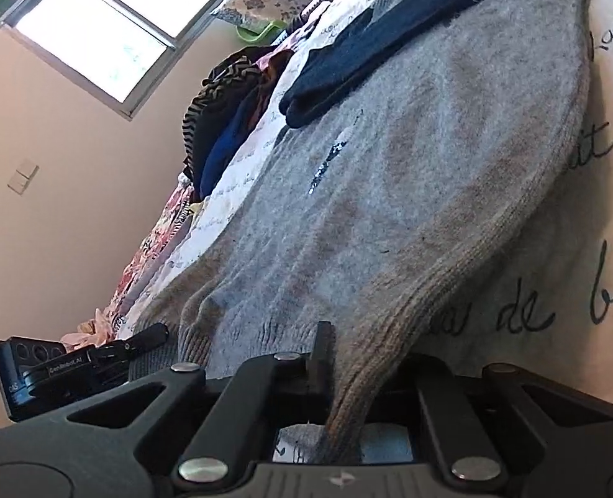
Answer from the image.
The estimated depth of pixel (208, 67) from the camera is 255 centimetres.
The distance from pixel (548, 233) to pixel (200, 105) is 85 centimetres.
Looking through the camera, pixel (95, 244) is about 218 centimetres away.
